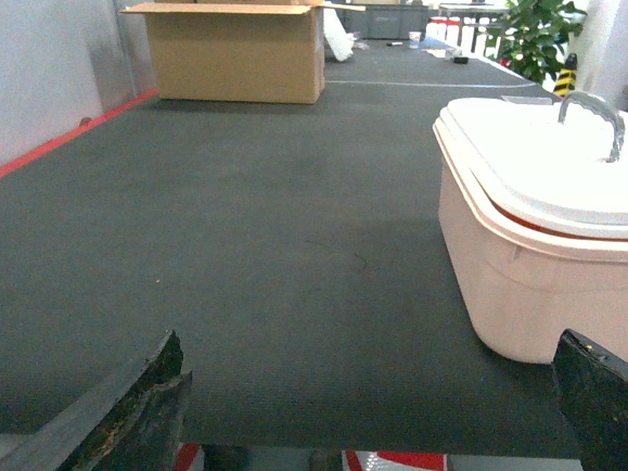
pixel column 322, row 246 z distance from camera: 563 millimeters.
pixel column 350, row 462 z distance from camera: 964 millimeters.
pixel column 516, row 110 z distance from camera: 508 millimeters.
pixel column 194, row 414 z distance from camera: 364 millimeters.
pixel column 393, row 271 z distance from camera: 509 millimeters.
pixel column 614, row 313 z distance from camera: 317 millimeters.
